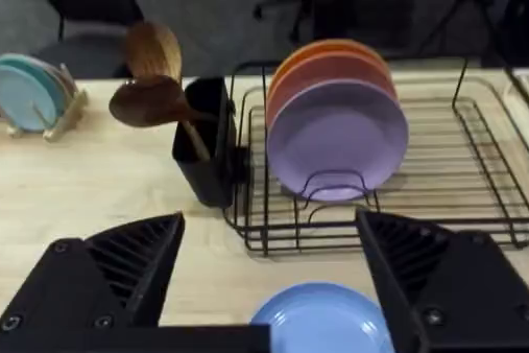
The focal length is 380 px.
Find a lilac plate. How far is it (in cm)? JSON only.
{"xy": [337, 136], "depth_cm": 49.3}
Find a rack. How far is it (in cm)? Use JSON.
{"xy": [510, 171], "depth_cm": 53.5}
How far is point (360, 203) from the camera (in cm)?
52.9
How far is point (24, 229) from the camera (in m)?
0.537
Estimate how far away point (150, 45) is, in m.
0.453
